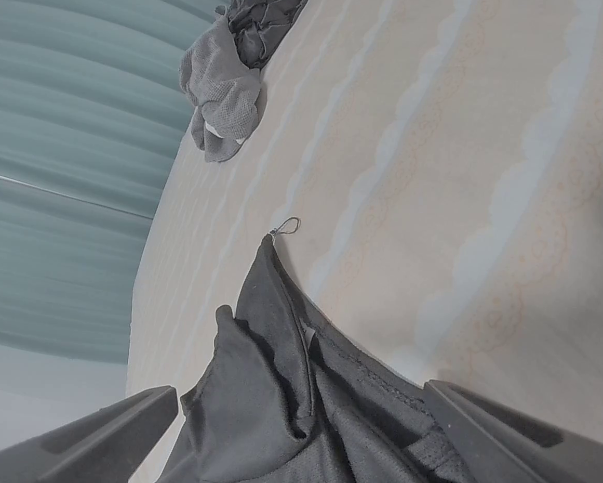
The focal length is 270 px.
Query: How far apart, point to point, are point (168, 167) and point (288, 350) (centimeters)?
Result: 160.7 cm
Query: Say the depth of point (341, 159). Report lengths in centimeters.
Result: 17.5 cm
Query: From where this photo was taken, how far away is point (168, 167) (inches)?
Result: 57.8 in
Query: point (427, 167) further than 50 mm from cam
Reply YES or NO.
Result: YES
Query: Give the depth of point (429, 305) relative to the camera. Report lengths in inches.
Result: 4.1 in
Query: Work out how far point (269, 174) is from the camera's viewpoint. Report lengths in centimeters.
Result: 25.4 cm
